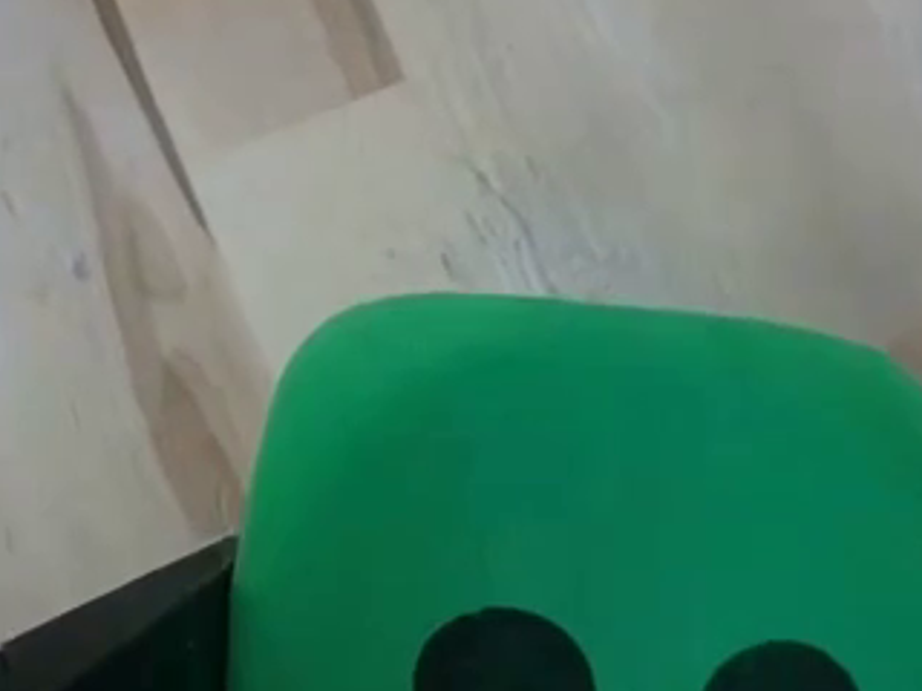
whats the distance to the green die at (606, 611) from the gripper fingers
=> Close to 15 mm.
